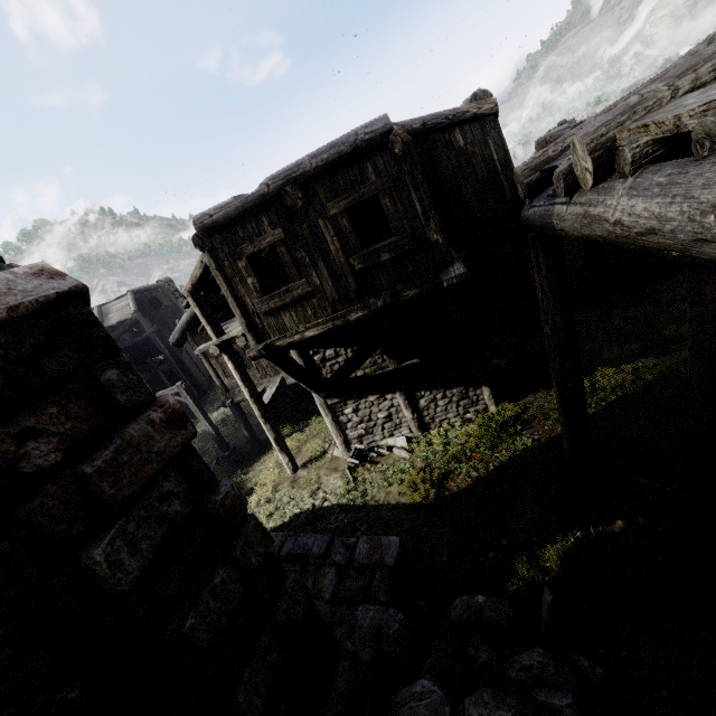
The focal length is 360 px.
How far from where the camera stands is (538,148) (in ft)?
48.8

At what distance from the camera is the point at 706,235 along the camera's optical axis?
1.72m

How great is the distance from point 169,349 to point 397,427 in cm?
2423

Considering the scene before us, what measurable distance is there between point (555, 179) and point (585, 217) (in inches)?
24.3

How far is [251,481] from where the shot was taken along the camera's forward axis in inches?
525

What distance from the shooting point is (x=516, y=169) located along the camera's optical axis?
4863 millimetres

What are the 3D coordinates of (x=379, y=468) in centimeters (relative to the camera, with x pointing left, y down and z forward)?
(-65, 329, 1068)

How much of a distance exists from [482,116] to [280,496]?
472 inches

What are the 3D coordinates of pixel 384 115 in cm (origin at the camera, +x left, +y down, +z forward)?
(-48, -441, 652)

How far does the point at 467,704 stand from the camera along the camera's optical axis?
3.91 m

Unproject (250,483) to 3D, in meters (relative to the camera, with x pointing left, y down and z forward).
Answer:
(4.01, 4.68, 13.30)

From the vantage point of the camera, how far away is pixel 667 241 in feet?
6.65

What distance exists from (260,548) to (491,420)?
811 cm

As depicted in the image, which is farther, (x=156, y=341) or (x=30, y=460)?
(x=156, y=341)

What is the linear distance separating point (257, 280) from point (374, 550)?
5.89m

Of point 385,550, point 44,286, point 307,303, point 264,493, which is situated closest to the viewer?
point 44,286

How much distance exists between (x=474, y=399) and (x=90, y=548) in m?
10.1

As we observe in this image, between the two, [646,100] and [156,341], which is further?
[156,341]

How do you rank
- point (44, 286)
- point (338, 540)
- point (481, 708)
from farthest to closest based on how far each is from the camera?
point (338, 540), point (481, 708), point (44, 286)

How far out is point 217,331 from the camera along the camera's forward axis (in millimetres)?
10828

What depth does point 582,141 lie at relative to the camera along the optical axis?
2.82 metres

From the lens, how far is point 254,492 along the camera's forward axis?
1285 cm
